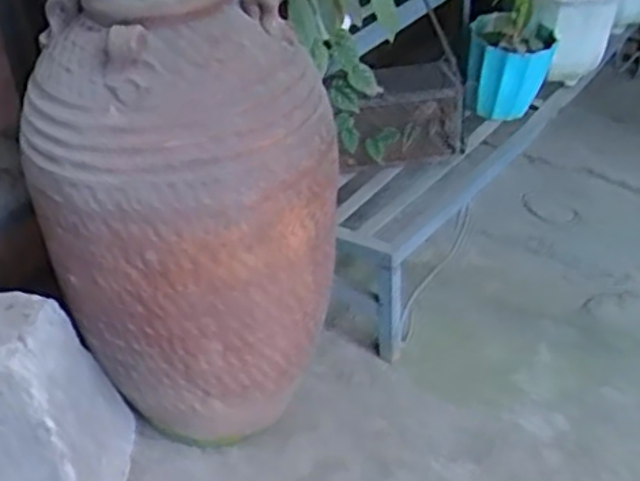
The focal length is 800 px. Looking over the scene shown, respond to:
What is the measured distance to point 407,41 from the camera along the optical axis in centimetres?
154.9

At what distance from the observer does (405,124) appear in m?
1.28

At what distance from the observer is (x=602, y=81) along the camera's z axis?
206.6cm

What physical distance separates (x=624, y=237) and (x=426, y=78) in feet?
1.79

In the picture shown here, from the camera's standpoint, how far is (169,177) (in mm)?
819

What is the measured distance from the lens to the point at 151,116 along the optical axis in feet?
2.64

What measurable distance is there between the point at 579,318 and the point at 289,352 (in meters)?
0.59

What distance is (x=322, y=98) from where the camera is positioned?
0.95 m

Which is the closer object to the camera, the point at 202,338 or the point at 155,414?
the point at 202,338

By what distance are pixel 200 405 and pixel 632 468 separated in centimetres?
60.1

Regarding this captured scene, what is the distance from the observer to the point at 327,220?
96.6cm

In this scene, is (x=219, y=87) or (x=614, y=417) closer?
(x=219, y=87)

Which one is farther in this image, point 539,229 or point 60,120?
point 539,229

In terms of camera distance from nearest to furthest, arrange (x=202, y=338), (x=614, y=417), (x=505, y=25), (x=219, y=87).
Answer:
(x=219, y=87) < (x=202, y=338) < (x=614, y=417) < (x=505, y=25)

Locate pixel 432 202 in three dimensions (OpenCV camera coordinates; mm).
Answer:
(186, -63, 1348)

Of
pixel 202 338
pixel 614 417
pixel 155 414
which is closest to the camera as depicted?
pixel 202 338

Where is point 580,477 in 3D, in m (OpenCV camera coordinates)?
(0.361, 0.328, 1.126)

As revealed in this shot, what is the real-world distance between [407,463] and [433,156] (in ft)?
1.68

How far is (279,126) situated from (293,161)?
0.133ft

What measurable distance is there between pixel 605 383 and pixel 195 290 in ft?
2.33

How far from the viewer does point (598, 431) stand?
3.890 ft

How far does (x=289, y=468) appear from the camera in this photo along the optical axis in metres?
1.12

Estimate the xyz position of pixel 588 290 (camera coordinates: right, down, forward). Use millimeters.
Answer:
(470, 88, 1428)
